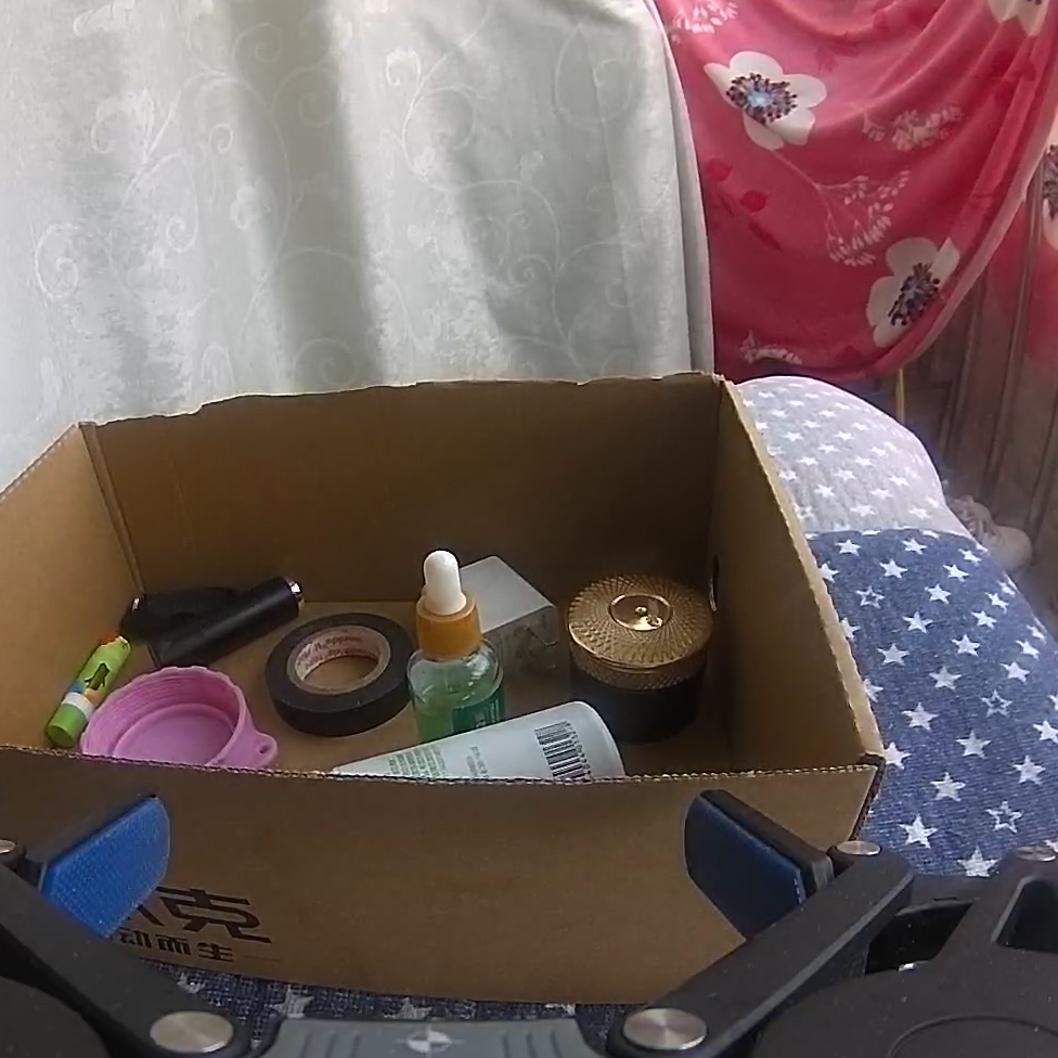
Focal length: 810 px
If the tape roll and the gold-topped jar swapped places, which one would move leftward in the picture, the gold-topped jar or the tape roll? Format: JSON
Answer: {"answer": "the gold-topped jar"}
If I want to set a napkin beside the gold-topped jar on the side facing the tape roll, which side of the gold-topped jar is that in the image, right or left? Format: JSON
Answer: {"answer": "left"}
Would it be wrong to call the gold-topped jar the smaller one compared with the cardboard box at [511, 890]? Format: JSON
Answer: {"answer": "no"}
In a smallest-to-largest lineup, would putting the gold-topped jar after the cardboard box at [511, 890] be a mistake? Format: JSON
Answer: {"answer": "yes"}
